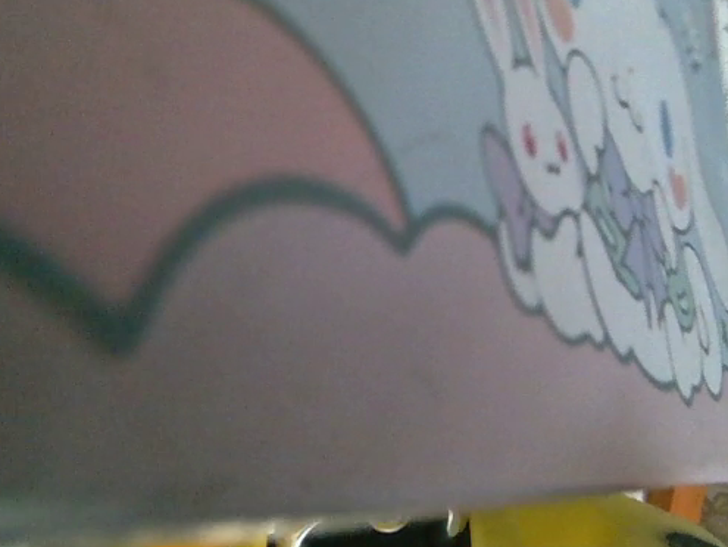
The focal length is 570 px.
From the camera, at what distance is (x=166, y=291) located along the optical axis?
0.047 m

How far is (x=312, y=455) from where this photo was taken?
0.169ft

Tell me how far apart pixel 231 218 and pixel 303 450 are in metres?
0.022

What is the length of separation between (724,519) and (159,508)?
71.3cm

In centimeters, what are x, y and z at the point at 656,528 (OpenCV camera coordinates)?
(3.3, 2.9, 6.5)

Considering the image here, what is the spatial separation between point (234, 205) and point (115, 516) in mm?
27

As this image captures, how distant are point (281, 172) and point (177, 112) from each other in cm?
1.1

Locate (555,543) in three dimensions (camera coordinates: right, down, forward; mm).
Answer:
(21, 30, 64)

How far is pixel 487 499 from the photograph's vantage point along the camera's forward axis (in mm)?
62

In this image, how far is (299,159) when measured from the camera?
0.055 metres

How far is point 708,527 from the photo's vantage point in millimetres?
603

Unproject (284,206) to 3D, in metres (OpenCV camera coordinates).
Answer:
(-0.007, -0.006, 0.054)

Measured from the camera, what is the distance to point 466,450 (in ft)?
0.201

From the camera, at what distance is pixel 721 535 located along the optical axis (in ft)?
1.950

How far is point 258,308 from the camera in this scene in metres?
0.051

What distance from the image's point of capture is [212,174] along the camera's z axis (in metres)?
0.050
